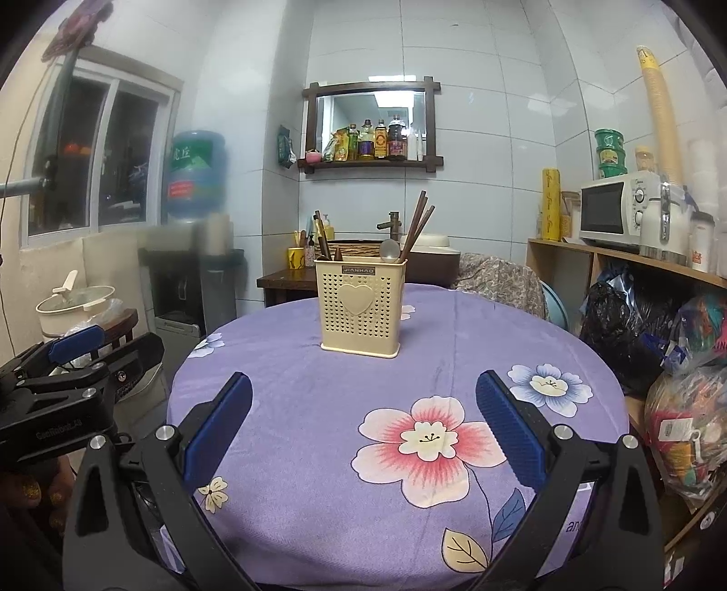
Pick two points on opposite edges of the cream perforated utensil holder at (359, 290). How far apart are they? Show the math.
True span ≈ 13.2 cm
Opposite edges: (319, 302), (401, 309)
Apparent span = √((401 - 319)² + (309 - 302)²) = 82 px
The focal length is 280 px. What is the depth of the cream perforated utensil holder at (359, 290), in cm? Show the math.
Depth = focal length × true span / apparent span = 280 × 13.2 / 82 = 45.1 cm
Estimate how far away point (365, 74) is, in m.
1.24
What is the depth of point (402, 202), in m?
1.39
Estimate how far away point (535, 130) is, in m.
1.15
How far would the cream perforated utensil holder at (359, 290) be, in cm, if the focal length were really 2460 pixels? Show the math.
Depth = focal length × true span / apparent span = 2460 × 13.2 / 82 = 396.0 cm
